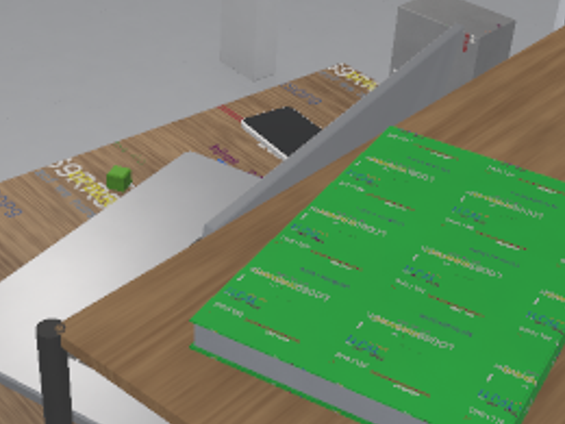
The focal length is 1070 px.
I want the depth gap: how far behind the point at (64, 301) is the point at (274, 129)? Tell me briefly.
Just about 0.260 m.

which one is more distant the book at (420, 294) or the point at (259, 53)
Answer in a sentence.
The point at (259, 53) is further away.

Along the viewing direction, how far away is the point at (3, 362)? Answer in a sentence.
Its depth is about 0.807 m.

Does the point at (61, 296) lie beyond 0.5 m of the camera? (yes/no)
Yes

